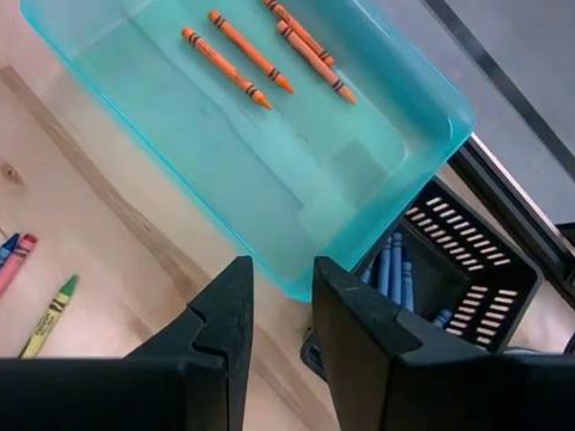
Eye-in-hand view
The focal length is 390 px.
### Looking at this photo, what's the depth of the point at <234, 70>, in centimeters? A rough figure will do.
Around 30 centimeters

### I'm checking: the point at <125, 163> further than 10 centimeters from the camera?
Yes

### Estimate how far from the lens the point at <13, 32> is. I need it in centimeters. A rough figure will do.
Around 27 centimeters

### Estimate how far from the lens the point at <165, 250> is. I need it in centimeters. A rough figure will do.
Around 27 centimeters

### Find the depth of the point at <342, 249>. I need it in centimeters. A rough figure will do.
Around 30 centimeters

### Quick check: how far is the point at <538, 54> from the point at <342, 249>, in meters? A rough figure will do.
Around 1.72 meters

